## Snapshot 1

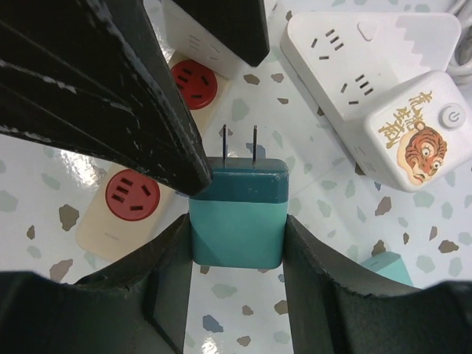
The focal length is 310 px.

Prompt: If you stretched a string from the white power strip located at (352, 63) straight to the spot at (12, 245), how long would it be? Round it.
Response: 12 inches

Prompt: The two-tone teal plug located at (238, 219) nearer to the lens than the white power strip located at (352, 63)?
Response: Yes

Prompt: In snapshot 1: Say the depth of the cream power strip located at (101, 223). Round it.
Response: 8 inches

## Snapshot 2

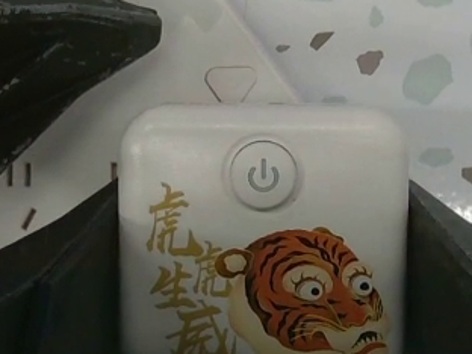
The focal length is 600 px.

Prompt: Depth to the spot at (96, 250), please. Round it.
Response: 4 inches

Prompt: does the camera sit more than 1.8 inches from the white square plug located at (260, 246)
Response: Yes

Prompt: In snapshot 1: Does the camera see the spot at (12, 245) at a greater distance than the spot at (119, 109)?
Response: Yes

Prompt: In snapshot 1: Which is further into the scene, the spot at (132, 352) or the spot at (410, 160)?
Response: The spot at (410, 160)

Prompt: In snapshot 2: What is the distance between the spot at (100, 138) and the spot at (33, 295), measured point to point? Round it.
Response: 4 inches

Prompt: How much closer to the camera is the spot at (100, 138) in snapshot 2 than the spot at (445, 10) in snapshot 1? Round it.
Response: 4 inches

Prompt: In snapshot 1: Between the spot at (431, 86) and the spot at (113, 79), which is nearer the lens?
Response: The spot at (113, 79)

